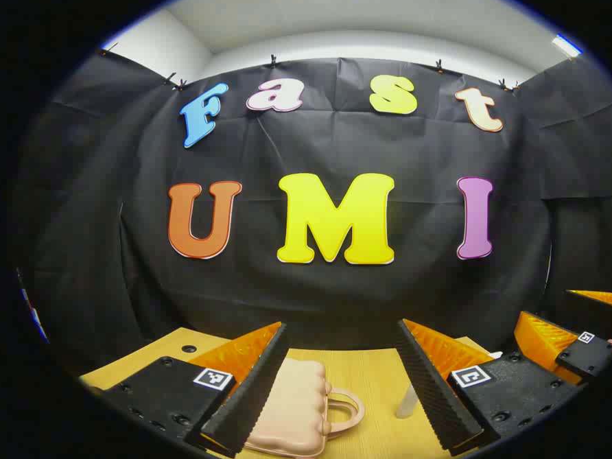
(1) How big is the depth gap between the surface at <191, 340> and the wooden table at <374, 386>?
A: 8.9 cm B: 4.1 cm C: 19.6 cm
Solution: C: 19.6 cm
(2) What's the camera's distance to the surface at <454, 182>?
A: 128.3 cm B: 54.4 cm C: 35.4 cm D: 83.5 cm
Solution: B: 54.4 cm
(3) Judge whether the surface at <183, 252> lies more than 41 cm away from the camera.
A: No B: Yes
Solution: B: Yes
